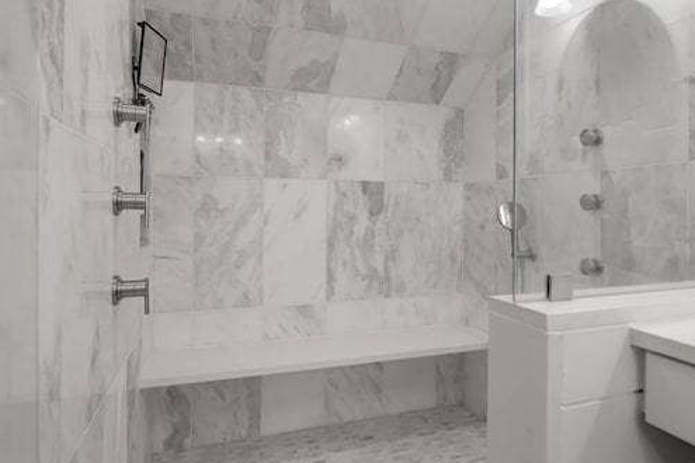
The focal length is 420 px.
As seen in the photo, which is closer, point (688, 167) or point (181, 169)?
point (688, 167)

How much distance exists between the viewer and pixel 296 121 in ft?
7.12

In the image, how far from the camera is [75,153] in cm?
80

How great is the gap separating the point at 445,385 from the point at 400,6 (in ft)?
6.86

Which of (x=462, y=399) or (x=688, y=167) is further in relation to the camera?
(x=462, y=399)

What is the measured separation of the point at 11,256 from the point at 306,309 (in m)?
1.84

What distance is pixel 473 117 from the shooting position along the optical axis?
7.67 ft

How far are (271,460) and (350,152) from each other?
155 cm

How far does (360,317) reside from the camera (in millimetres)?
2326

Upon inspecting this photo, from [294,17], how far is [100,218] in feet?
4.20

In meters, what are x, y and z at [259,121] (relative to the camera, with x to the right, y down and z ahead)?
(-0.45, -0.57, 2.11)

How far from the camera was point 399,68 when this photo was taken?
2122mm

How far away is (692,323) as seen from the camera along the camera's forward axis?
0.89m

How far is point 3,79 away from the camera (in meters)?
0.41

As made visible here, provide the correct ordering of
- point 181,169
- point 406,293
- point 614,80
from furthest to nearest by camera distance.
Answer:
point 406,293 > point 181,169 > point 614,80

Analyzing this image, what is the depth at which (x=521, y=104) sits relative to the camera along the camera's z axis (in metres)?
1.04

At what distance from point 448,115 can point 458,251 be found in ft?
2.66

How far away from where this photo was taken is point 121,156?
125 centimetres

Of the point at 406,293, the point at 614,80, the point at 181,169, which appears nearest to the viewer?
the point at 614,80

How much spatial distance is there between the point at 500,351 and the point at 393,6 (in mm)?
1597

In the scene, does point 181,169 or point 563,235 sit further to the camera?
point 181,169

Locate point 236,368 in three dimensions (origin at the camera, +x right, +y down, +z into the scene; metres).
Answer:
(-0.47, 0.58, 1.84)

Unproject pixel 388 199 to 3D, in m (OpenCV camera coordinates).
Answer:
(0.23, -0.18, 2.33)
